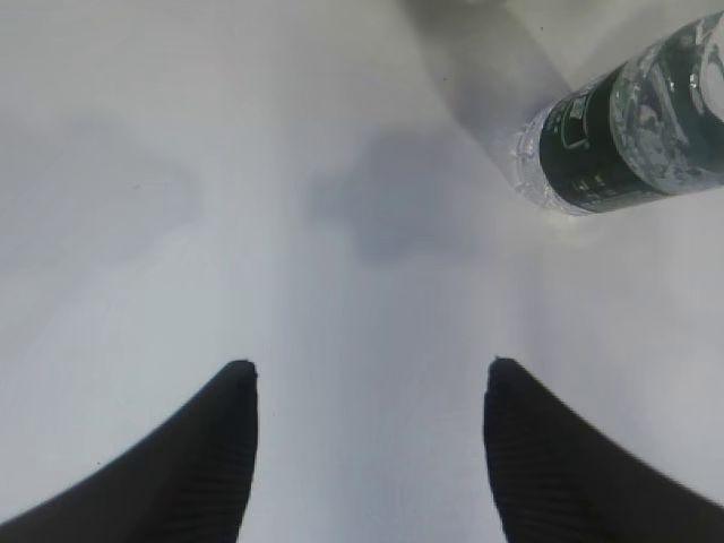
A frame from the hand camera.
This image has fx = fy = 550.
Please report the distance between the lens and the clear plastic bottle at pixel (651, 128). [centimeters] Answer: 18.5 cm
